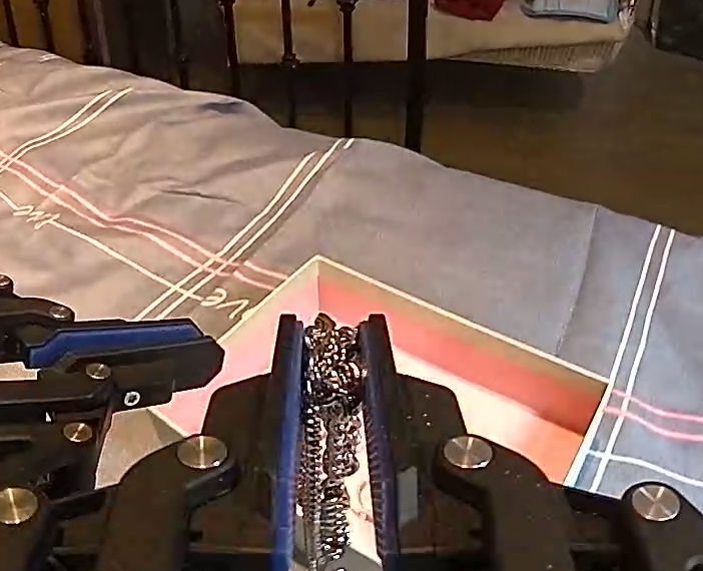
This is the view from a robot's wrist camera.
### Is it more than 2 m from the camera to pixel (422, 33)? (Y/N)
N

